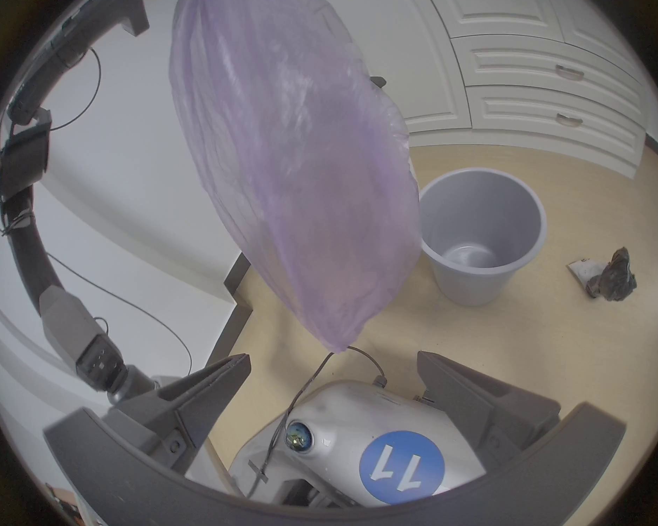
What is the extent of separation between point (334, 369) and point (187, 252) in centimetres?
92.6

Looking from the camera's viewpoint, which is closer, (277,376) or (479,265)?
(479,265)

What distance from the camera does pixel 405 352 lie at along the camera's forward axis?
0.407 meters

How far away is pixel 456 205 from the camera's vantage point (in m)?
0.345

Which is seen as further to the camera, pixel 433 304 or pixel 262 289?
pixel 262 289

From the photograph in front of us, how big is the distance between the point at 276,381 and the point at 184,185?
3.305ft

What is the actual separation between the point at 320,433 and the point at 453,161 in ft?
3.027

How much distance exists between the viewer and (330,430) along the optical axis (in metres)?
0.179

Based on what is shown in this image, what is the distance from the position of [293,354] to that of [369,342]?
285 mm

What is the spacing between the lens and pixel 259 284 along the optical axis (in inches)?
36.13

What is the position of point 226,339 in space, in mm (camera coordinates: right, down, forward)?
(-501, 371, 776)

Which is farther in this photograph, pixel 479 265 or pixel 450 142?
pixel 450 142

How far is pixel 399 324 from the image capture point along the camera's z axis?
0.451m

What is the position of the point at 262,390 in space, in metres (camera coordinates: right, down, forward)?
(-0.258, 0.490, 0.585)

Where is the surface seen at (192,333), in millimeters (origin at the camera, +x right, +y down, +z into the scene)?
(-607, 308, 657)

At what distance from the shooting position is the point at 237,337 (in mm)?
812

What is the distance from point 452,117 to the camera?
520 millimetres

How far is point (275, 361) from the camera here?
24.38 inches

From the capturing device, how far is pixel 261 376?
622mm

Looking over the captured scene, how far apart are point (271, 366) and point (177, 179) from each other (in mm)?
991

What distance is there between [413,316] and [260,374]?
0.611m

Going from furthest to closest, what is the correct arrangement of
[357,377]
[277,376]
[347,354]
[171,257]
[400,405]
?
[171,257]
[277,376]
[347,354]
[357,377]
[400,405]

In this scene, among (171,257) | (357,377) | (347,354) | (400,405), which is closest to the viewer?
(400,405)
